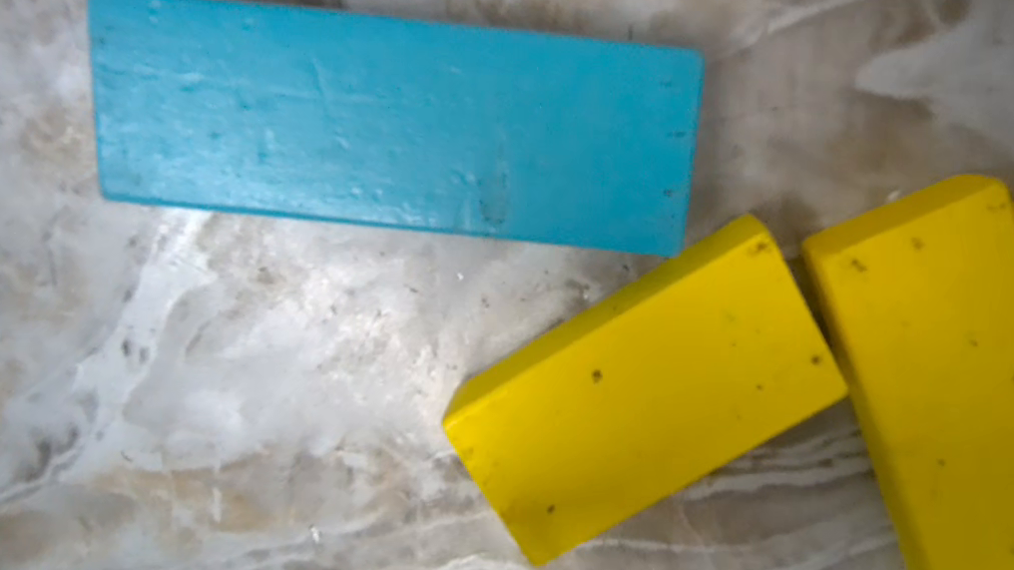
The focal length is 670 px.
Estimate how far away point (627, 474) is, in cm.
11.1
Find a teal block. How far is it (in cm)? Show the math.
Pixel: (319, 115)
Edges: (94, 92), (692, 153)
Size in the image = sqrt((692 - 94)**2 + (153 - 92)**2) = 601 px
True size ~ 8.8 cm
Depth = focal length * true size / size in the image = 670 * 8.8 / 601 = 9.8 cm
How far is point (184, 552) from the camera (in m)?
0.130
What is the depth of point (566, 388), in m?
0.108
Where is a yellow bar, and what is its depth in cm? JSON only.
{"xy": [918, 273], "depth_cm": 10.5}
